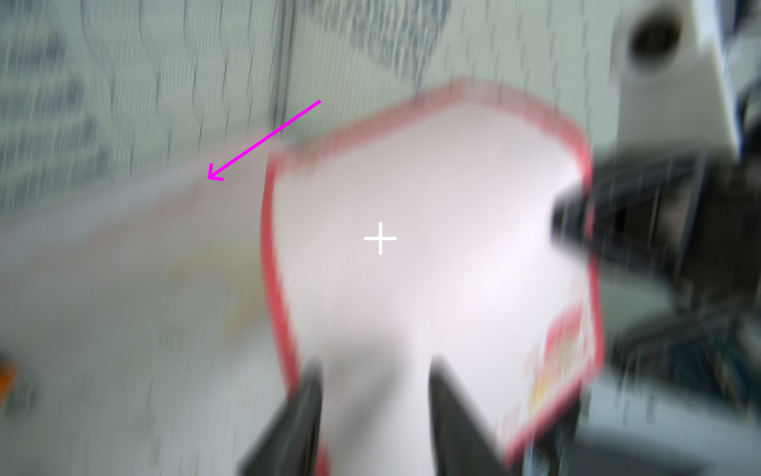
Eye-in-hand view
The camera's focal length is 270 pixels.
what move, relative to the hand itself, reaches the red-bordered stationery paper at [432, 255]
Go 2.6 centimeters right, 2.4 centimeters up and 4.2 centimeters forward.
